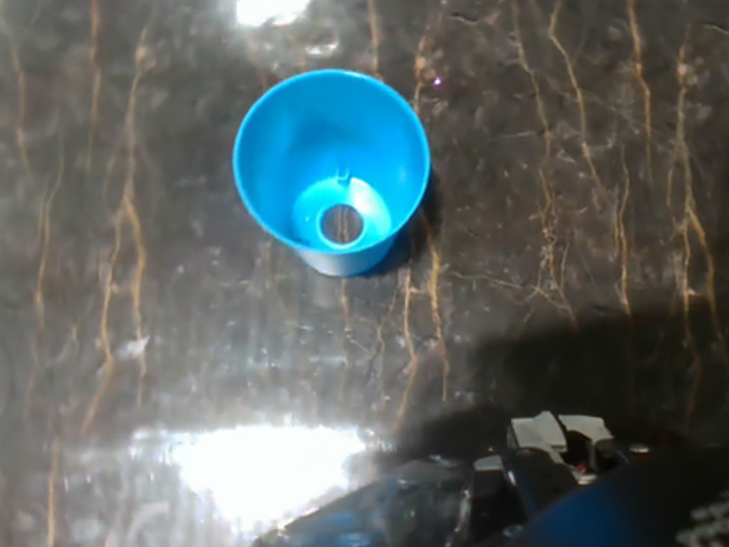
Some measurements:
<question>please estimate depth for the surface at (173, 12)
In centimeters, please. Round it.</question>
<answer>Depth: 40 centimetres.</answer>
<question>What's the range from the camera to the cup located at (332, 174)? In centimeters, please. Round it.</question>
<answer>Estimated at 38 centimetres.</answer>
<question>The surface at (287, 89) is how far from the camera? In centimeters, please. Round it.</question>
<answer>I'd estimate 29 centimetres.</answer>
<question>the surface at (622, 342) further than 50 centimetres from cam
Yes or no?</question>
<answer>No</answer>
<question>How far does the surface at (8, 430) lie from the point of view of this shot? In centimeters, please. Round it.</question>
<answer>About 36 centimetres.</answer>
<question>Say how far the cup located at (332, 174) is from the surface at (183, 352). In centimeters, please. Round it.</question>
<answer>They're about 11 centimetres apart.</answer>
